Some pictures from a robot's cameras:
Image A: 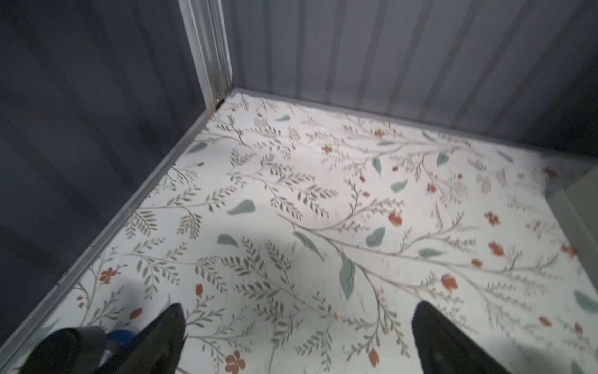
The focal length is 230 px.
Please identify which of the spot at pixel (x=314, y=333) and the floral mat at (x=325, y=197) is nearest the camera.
The spot at pixel (x=314, y=333)
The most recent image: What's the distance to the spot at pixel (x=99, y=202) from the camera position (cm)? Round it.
Approximately 27 centimeters
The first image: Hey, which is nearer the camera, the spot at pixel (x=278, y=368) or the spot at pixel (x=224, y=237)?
The spot at pixel (x=278, y=368)
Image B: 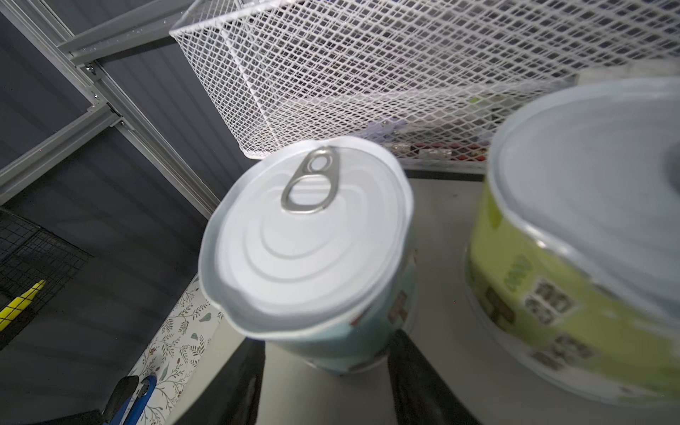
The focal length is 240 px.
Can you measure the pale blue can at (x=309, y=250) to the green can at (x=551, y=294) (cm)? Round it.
Approximately 7 centimeters
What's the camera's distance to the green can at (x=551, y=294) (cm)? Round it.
Approximately 6 centimeters
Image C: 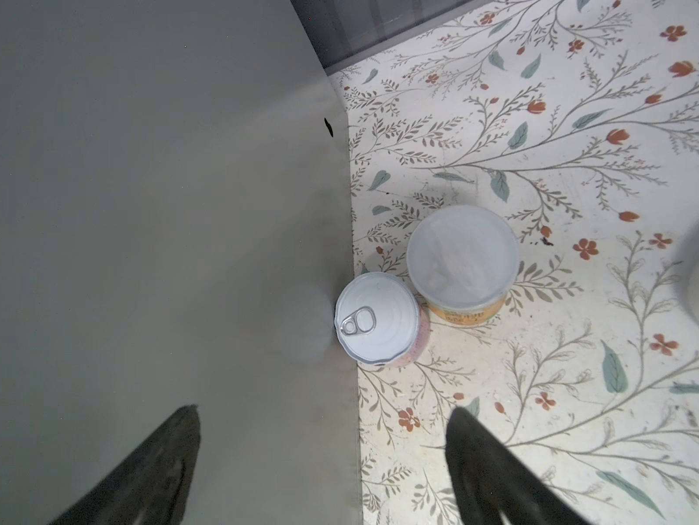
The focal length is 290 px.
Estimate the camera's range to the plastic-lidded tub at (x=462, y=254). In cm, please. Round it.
Approximately 22 centimeters
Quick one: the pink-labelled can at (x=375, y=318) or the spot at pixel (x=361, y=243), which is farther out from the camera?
The spot at pixel (x=361, y=243)
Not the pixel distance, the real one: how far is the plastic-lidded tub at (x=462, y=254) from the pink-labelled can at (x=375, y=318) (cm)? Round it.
Approximately 9 centimeters
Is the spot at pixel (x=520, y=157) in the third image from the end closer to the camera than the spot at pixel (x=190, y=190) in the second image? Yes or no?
Yes
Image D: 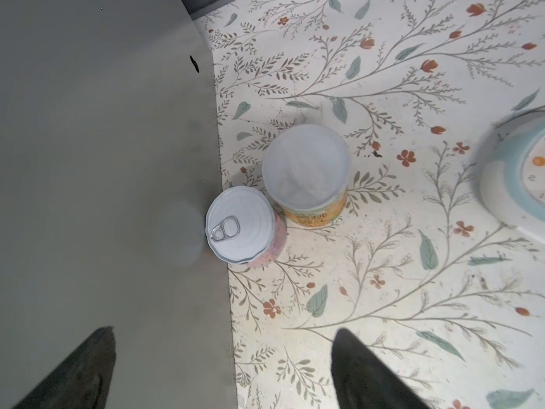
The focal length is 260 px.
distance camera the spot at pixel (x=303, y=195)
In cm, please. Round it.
Approximately 23 centimeters
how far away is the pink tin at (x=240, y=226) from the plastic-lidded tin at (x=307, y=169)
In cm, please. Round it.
Approximately 8 centimeters
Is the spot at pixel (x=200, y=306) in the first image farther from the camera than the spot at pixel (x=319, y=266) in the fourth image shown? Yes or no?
No
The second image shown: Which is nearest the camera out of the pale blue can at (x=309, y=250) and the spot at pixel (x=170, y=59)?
The pale blue can at (x=309, y=250)
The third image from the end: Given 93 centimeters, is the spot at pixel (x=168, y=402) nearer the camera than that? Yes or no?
Yes
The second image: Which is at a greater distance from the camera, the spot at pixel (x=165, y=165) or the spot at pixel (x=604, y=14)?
The spot at pixel (x=165, y=165)
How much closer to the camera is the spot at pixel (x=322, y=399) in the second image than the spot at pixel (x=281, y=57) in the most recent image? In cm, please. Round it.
28 centimeters
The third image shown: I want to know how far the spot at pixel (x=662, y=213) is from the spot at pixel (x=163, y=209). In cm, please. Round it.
Approximately 36 centimeters
